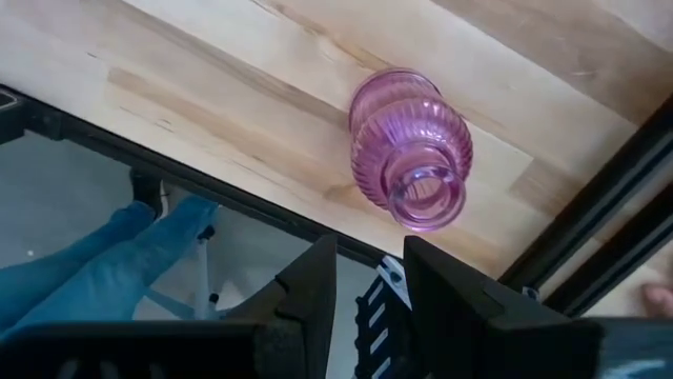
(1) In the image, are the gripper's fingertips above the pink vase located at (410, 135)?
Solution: no
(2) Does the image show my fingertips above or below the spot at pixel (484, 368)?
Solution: above
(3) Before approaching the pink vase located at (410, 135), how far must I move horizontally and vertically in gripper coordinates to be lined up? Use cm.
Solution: 2.0 to the right, 2.4 up
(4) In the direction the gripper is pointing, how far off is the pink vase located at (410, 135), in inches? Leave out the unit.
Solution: 2.3
